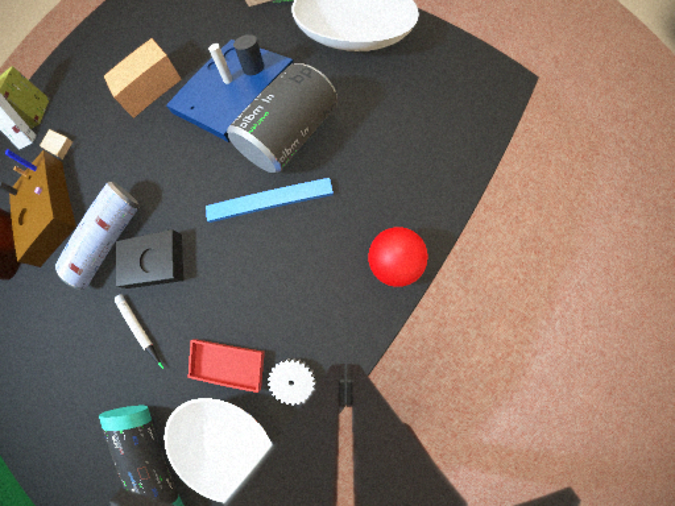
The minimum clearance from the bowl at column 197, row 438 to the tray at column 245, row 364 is 18 mm.
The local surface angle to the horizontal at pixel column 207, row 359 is 0 degrees.
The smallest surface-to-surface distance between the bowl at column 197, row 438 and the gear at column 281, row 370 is 30 mm.
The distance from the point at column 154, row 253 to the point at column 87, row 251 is 91 mm.
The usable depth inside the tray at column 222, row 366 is 11 mm.
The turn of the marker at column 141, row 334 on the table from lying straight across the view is 48 degrees.
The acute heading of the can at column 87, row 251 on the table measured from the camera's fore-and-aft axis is 40 degrees.
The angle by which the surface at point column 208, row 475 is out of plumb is 38 degrees.
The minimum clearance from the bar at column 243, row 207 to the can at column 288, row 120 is 17 mm.
